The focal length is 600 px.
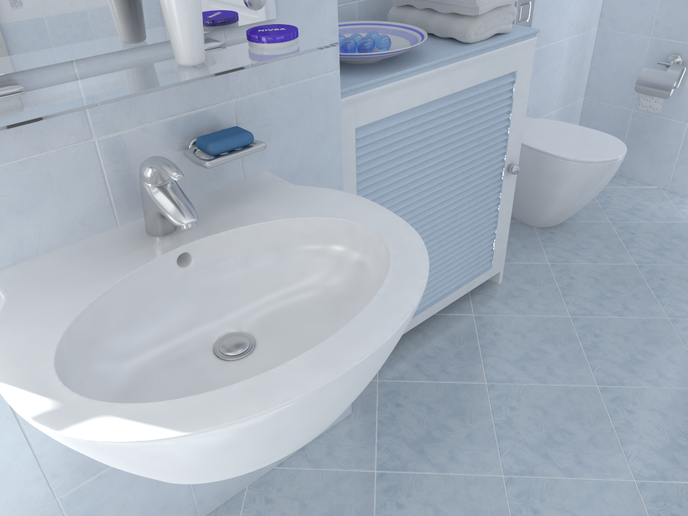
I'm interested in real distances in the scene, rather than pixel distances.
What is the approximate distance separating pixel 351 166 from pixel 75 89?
30.7 inches

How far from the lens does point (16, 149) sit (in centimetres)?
86

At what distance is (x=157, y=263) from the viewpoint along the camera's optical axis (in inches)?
37.0

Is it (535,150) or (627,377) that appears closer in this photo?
(627,377)

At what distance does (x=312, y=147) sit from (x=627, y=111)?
219cm

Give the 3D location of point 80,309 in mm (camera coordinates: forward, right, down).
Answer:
(831, -367, 72)

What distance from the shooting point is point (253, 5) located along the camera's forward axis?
1.00 metres

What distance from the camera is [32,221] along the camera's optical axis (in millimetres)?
912

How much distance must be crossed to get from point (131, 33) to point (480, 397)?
4.51ft

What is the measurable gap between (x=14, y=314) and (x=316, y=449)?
3.33 feet

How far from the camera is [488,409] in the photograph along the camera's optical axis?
175cm

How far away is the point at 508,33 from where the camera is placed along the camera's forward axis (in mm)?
1720

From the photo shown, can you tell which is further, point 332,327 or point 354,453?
point 354,453

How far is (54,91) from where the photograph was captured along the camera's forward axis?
0.78 metres

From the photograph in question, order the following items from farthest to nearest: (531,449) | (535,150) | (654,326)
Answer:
(535,150) > (654,326) > (531,449)

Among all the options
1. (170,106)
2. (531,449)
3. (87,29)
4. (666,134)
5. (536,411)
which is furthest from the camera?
(666,134)

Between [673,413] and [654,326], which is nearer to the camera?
[673,413]

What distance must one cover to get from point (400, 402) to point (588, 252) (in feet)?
3.73

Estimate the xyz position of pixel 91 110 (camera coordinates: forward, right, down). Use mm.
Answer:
(905, -383, -224)

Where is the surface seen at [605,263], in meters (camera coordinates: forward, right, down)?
(2.35, 1.03, 0.02)

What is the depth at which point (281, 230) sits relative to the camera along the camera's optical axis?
3.39 ft

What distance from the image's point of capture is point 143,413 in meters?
0.67

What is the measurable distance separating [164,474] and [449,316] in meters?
1.50
